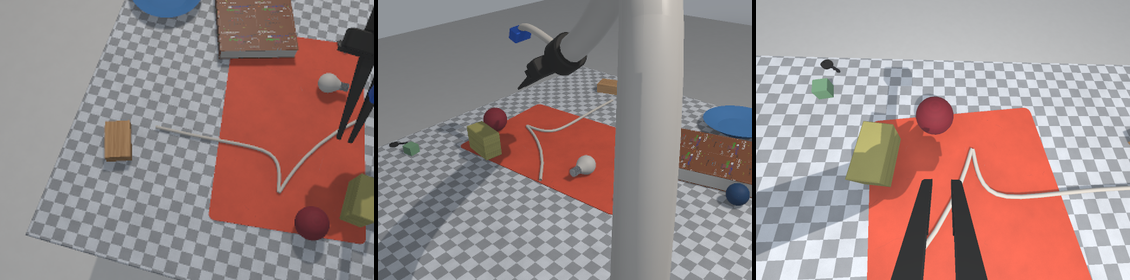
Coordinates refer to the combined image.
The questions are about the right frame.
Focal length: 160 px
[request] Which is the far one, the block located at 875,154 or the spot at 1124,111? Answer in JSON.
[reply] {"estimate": "spot at 1124,111"}
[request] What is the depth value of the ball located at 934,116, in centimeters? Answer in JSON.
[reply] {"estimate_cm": 21.6}
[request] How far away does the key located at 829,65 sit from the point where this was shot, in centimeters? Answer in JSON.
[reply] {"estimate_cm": 30.0}
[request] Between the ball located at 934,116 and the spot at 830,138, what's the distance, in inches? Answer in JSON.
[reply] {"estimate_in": 6.8}
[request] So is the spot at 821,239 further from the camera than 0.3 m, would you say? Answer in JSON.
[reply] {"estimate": false}
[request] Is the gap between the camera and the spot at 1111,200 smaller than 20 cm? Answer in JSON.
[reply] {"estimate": false}
